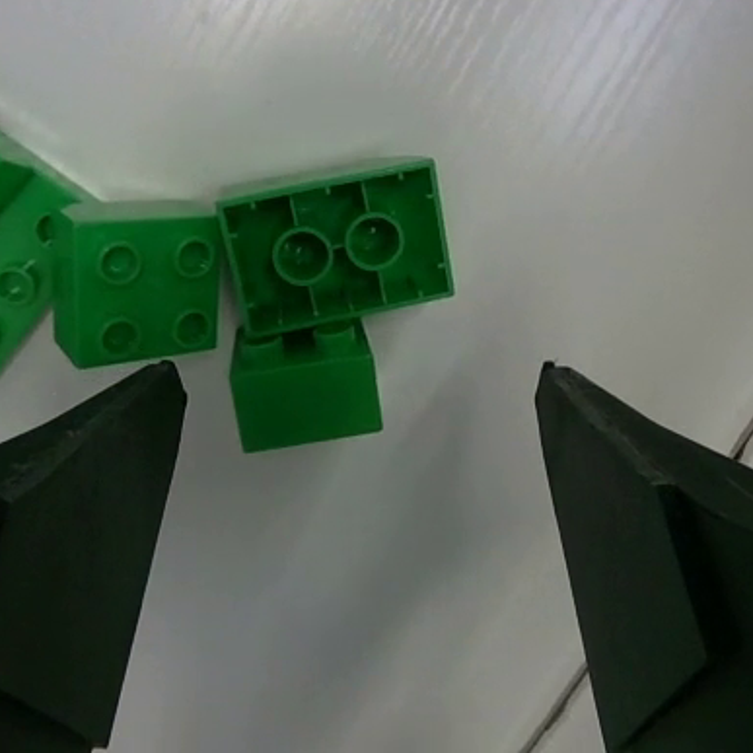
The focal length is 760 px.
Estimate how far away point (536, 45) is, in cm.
18.0
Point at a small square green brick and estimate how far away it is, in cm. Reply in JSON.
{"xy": [137, 283], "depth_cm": 15.7}
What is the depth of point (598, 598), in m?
0.110
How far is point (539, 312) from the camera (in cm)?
20.0
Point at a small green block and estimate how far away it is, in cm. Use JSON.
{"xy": [308, 392], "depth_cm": 16.4}
